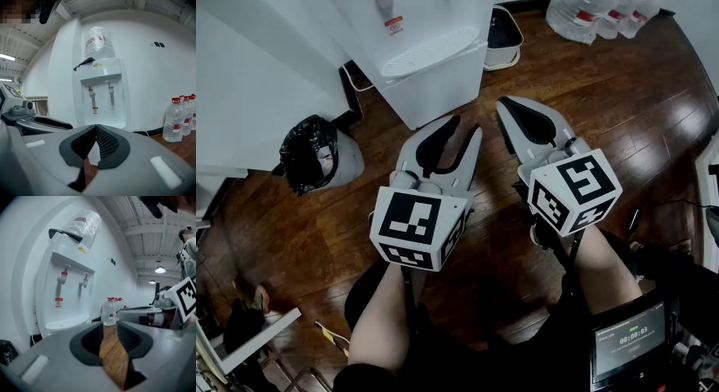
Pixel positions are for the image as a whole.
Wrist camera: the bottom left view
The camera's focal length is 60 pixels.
Depth estimate for the spot at (x=107, y=333), please. Give it in millimeters.
Answer:
About 754 mm
The spot at (x=82, y=307) or the spot at (x=69, y=329), farther from camera?
Answer:
The spot at (x=82, y=307)
Is the spot at (x=91, y=300) further away from the camera than the spot at (x=59, y=308)? Return a boolean.
Answer:
True
How much farther off is the spot at (x=147, y=293) than the spot at (x=123, y=245) (millimeters)?
Answer:
About 2050 mm
What is the direct line distance between the spot at (x=59, y=308) and the spot at (x=82, y=307) (millimeters)?
Answer:
About 129 mm
